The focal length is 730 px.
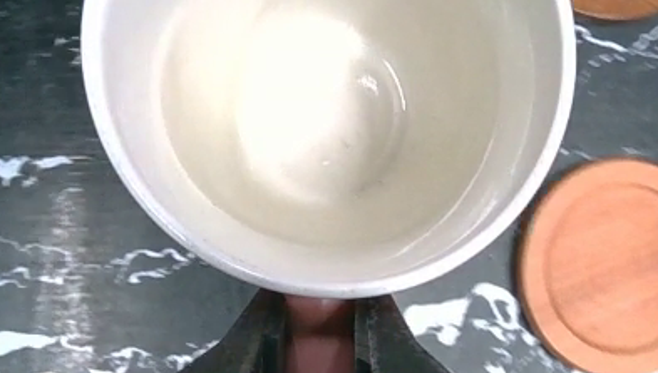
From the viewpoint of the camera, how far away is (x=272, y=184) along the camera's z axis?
15.1 centimetres

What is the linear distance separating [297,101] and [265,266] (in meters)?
0.042

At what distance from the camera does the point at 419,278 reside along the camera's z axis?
12.5 cm

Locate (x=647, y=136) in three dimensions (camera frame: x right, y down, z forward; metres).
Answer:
(0.134, -0.021, 0.300)

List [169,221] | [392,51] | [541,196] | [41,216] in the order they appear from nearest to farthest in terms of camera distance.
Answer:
[169,221] < [392,51] < [41,216] < [541,196]

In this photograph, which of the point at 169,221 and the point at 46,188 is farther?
the point at 46,188

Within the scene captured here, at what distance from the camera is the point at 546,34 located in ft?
0.409

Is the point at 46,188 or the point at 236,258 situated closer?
the point at 236,258

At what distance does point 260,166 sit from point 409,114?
33 mm

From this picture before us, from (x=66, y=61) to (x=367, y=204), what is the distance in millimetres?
170

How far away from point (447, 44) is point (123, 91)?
0.201 feet

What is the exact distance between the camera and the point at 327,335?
0.440 feet

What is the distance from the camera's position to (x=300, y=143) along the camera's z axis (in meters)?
0.153

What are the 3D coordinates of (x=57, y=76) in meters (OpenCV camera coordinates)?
(-0.100, -0.040, 0.273)

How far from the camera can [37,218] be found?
26.9cm

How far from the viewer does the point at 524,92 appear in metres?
0.129

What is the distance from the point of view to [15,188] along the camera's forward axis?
0.269 m

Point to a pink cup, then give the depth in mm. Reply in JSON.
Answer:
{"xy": [329, 49], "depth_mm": 152}
